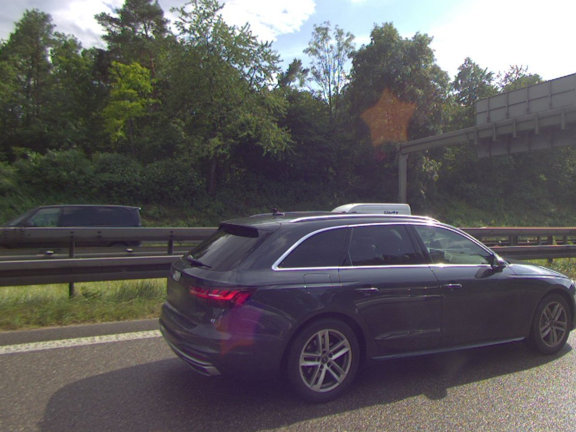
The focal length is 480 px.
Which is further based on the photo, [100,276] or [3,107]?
[3,107]

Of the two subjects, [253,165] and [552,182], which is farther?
[552,182]

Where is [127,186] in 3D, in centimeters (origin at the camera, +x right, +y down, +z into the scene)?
(-1045, -189, 3260)

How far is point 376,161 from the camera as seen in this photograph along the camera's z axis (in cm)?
4373

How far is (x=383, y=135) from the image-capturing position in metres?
42.2

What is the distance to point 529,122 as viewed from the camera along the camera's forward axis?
79.2 feet

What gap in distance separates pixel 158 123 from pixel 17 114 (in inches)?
484

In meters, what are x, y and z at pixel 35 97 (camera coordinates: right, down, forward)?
(-23.00, -10.50, 46.10)

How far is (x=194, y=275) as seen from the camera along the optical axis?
3.41 metres

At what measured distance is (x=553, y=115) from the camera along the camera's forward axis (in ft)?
74.8

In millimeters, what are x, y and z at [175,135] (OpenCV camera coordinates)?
(-8431, -5842, 37022)

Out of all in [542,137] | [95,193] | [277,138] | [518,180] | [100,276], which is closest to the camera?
[100,276]

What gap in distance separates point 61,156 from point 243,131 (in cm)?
1124

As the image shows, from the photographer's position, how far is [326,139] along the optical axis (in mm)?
39681

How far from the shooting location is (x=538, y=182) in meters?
53.8

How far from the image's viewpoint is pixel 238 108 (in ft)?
103

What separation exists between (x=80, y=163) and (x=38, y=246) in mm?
24672

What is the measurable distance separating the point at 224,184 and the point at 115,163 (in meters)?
8.04

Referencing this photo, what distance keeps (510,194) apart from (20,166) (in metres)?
44.5

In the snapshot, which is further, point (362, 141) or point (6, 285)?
point (362, 141)

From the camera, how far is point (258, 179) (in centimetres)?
3851

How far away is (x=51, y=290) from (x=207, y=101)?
98.7 ft

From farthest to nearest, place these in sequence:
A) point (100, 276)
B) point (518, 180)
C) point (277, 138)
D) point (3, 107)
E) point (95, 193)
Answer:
point (518, 180) > point (3, 107) > point (277, 138) > point (95, 193) > point (100, 276)
